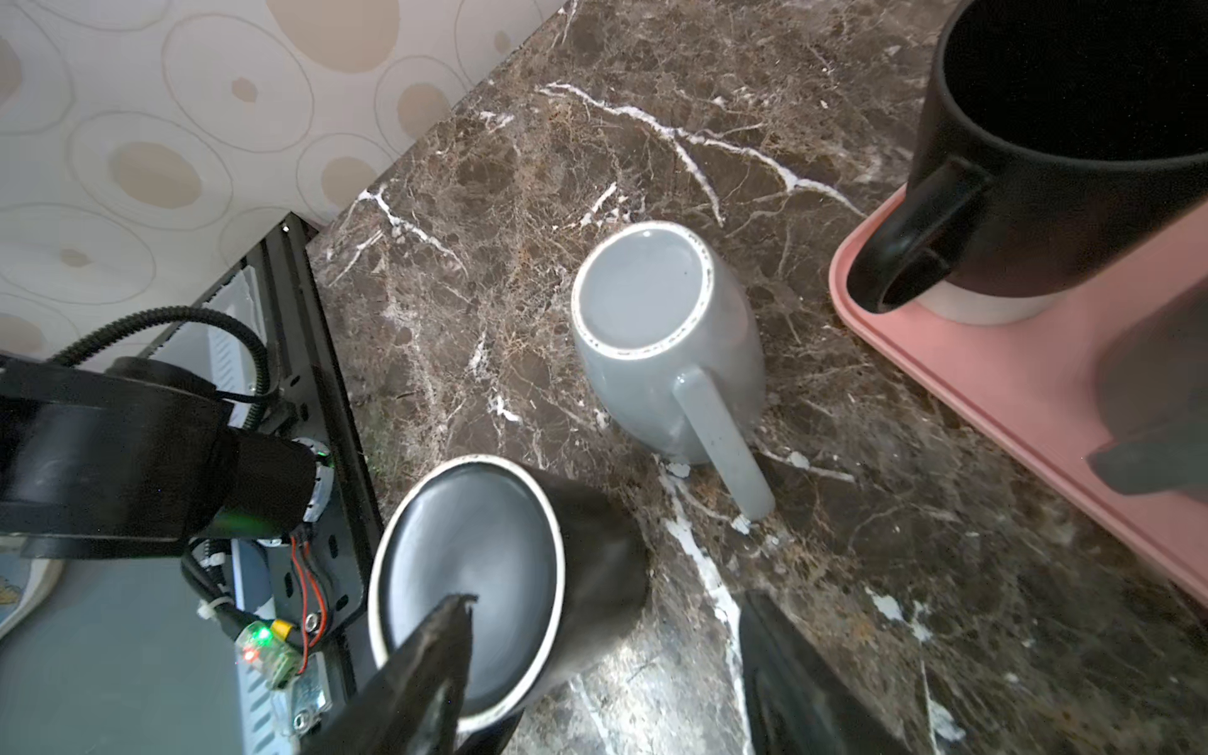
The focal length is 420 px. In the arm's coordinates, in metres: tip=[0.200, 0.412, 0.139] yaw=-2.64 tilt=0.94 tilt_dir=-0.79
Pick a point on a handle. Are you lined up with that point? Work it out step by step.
Handle: pixel (694, 389)
Going straight down, the gripper lands at: (694, 593)
Error right in the image ≈ 0.021 m
Error up in the image ≈ 0.061 m
Image right, in the arm's axes = (cos(yaw), sin(yaw)) = (cos(-2.64), sin(-2.64)) = (-0.877, -0.481)
Image up, in the arm's axes = (-sin(yaw), cos(yaw)) = (0.481, -0.877)
Move = error right × image right + error up × image up = 0.021 × (-0.877, -0.481) + 0.061 × (0.481, -0.877) = (0.011, -0.064) m
Target = tip + move = (0.200, 0.412) + (0.011, -0.064) = (0.211, 0.348) m
Distance to move = √(0.011² + (-0.064)²) = 0.065 m
Lined up (within 0.02 m)? 0.065 ≥ 0.02, so no
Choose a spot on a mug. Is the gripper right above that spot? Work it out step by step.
Mug: pixel (660, 307)
Going straight down, the gripper lands at: (694, 593)
Error right in the image ≈ 0.014 m (as if seen from straight overhead; perspective puts the point's pixel left of the landing spot)
Error up in the image ≈ 0.086 m
Image right, in the arm's axes = (cos(yaw), sin(yaw)) = (cos(-2.64), sin(-2.64)) = (-0.877, -0.481)
Image up, in the arm's axes = (-sin(yaw), cos(yaw)) = (0.481, -0.877)
Move = error right × image right + error up × image up = 0.014 × (-0.877, -0.481) + 0.086 × (0.481, -0.877) = (0.029, -0.082) m
Target = tip + move = (0.200, 0.412) + (0.029, -0.082) = (0.229, 0.330) m
Distance to move = √(0.029² + (-0.082)²) = 0.087 m
Lined up (within 0.02 m)? 0.087 ≥ 0.02, so no
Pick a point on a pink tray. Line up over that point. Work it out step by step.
Pink tray: pixel (1013, 375)
Going straight down, the gripper lands at: (694, 593)
Error right in the image ≈ 0.147 m
Error up in the image ≈ 0.080 m
Image right, in the arm's axes = (cos(yaw), sin(yaw)) = (cos(-2.64), sin(-2.64)) = (-0.877, -0.481)
Image up, in the arm's axes = (-sin(yaw), cos(yaw)) = (0.481, -0.877)
Move = error right × image right + error up × image up = 0.147 × (-0.877, -0.481) + 0.080 × (0.481, -0.877) = (-0.090, -0.141) m
Target = tip + move = (0.200, 0.412) + (-0.090, -0.141) = (0.110, 0.271) m
Distance to move = √((-0.090)² + (-0.141)²) = 0.167 m
Already lined up (within 0.02 m)? 0.167 ≥ 0.02, so no
